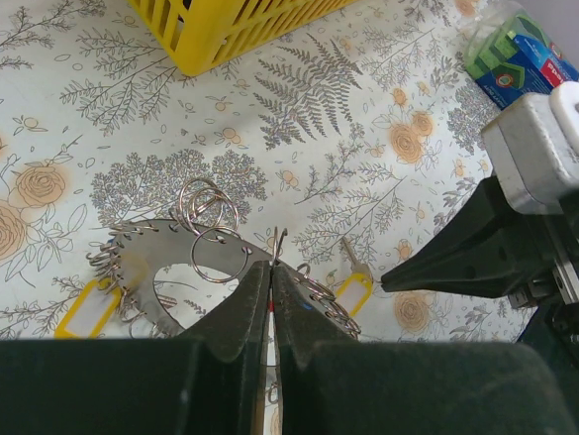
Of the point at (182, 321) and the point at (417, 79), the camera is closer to the point at (182, 321).
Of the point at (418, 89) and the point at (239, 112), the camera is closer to the point at (239, 112).
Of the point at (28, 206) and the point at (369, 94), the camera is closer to the point at (28, 206).
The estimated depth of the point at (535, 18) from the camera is 62 cm.
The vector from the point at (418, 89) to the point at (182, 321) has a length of 36 cm.
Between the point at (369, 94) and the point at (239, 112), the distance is 15 cm.
